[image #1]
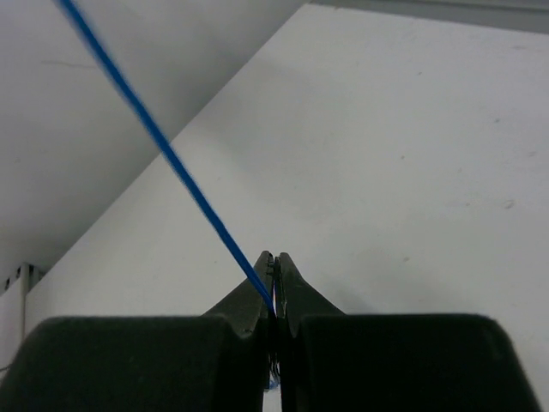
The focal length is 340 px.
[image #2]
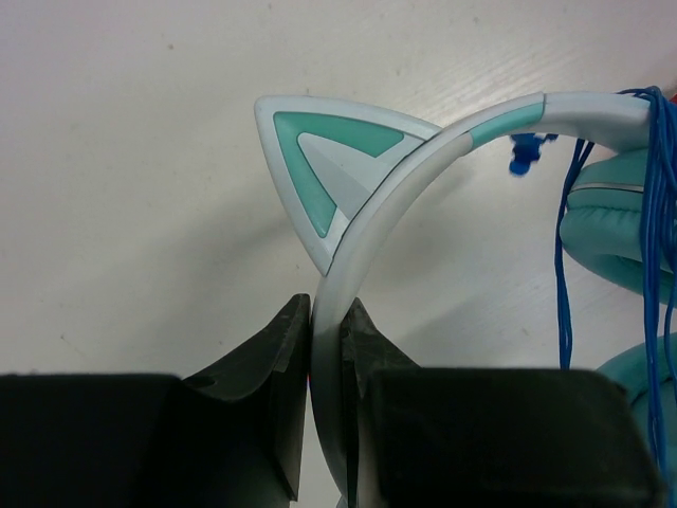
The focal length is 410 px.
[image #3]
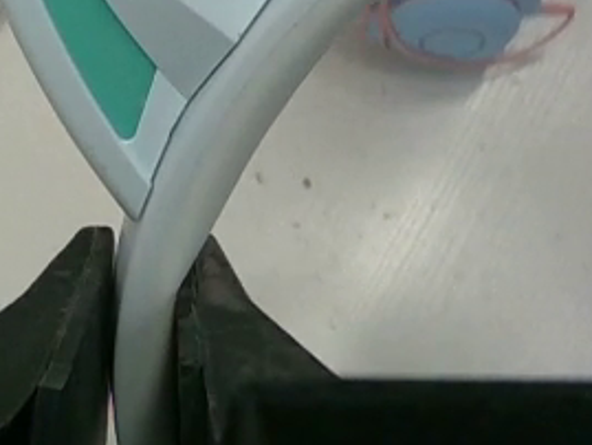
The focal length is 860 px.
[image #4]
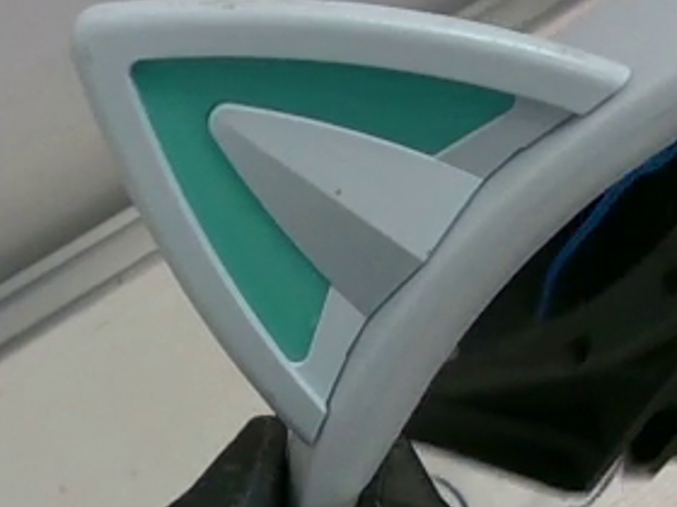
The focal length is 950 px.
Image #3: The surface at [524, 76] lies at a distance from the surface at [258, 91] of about 416 millimetres.
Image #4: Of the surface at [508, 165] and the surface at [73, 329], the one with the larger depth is the surface at [73, 329].
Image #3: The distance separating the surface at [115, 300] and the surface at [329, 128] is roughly 376 millimetres.
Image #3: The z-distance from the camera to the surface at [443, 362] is 469 millimetres.
